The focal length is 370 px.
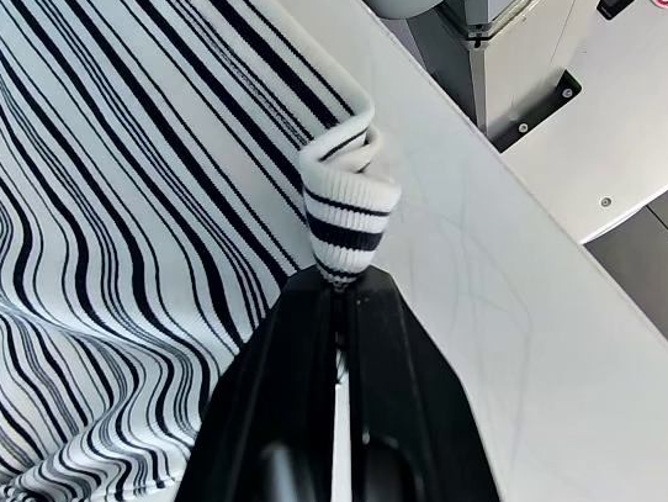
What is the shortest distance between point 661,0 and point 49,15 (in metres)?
0.57

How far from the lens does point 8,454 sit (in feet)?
0.55

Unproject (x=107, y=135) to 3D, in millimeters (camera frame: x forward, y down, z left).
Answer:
(117, -35, 68)

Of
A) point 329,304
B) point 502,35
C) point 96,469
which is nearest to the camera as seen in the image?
point 329,304

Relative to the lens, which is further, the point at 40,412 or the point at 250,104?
the point at 40,412

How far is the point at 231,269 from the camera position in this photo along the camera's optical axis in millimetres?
105

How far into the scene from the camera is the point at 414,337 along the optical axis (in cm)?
6.4

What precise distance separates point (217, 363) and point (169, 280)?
1.09 inches

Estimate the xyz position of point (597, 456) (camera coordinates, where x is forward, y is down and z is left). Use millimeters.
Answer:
(98, 56, -71)

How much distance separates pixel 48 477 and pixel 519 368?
7.23 inches

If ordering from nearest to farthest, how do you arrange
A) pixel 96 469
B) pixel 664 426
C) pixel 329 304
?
pixel 329 304 → pixel 664 426 → pixel 96 469

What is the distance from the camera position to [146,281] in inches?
4.45

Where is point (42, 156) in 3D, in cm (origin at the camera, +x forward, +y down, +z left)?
(12.8, -3.1, 9.6)

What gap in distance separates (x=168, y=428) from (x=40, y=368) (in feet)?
0.21

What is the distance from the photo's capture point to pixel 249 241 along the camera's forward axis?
103 mm

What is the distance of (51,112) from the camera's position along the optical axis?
0.412ft

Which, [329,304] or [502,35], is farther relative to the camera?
[502,35]

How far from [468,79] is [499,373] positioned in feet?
0.78

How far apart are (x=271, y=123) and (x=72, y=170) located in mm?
72

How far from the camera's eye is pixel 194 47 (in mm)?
104

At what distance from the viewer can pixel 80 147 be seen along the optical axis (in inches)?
4.77

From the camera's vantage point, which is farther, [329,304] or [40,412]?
[40,412]

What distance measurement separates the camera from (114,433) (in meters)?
0.12
